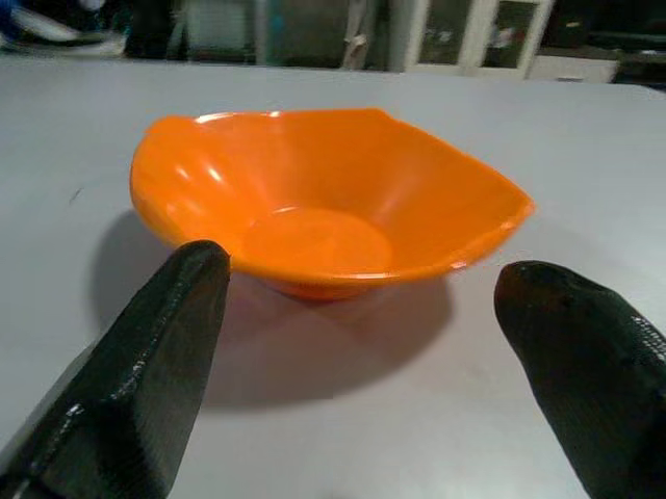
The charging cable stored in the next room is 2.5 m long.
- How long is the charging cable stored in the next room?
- 2.5 m
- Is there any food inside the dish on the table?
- No, it's empty.
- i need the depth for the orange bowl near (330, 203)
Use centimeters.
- Its depth is about 27.2 cm.
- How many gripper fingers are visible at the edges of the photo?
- There are two gripper fingers visible.
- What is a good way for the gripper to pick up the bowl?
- Pinch its rim gently.
